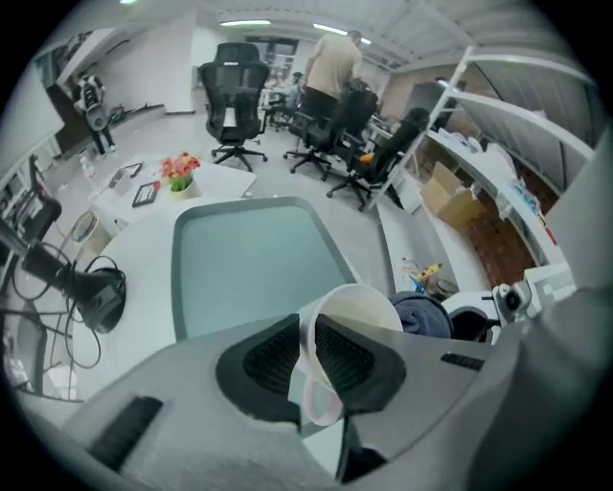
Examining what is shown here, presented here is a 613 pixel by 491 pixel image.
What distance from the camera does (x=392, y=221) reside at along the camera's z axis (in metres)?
1.335

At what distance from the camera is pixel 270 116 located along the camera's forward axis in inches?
90.98

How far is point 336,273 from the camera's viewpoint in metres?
0.224

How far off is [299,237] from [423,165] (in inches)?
88.91

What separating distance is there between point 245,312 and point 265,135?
2748 mm

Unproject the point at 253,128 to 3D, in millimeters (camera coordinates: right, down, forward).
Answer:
(-468, -1018, 1047)

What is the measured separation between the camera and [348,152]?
4.058 ft

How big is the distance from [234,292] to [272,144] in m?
2.361

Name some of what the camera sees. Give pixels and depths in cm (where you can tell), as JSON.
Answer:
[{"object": "mug", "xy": [359, 305], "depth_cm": 12.5}, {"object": "black headset", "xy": [101, 292]}, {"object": "standing person", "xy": [335, 59]}]

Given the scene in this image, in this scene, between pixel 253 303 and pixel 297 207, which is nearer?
pixel 253 303

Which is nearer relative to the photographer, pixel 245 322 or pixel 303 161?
pixel 245 322

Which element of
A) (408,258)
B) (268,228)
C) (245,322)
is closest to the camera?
(245,322)

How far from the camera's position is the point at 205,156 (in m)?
1.386

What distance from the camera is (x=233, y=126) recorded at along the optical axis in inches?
36.83

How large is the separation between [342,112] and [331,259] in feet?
4.824

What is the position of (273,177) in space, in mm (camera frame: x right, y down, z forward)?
(-340, -686, 1416)

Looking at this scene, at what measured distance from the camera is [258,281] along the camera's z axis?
0.185 m

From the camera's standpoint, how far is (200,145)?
151.0 centimetres
